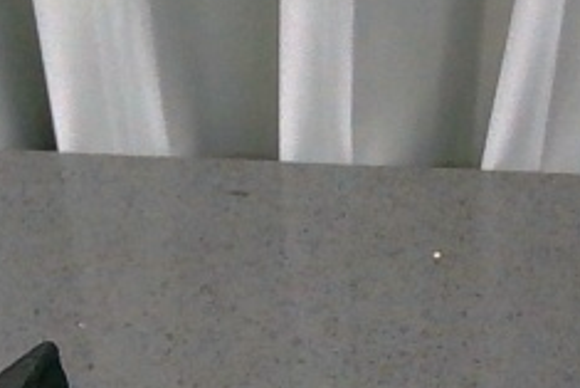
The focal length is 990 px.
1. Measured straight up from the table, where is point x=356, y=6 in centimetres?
12.0 cm
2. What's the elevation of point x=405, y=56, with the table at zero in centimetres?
7.9 cm
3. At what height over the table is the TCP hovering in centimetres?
27.3 cm
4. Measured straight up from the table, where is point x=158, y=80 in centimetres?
6.0 cm
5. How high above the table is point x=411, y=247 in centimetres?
0.0 cm
